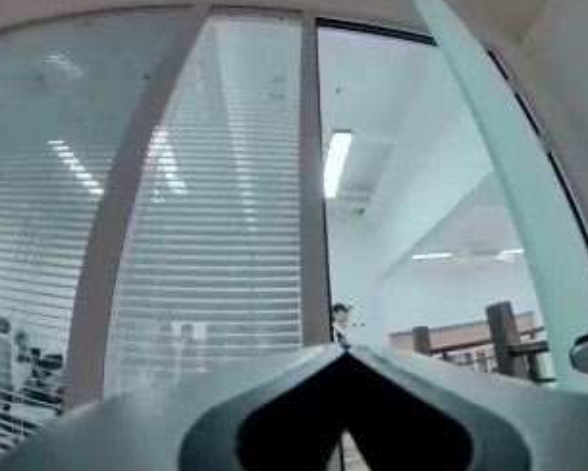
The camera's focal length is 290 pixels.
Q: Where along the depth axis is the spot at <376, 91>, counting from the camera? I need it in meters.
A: 2.91 m
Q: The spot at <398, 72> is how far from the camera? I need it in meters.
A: 2.65 m
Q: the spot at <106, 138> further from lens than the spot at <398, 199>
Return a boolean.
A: false
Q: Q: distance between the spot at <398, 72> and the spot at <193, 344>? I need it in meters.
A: 3.13 m
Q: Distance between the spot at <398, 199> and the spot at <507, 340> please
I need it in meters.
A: 2.25 m
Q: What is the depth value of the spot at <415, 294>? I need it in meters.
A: 3.90 m
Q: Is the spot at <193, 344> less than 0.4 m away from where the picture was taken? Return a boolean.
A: false
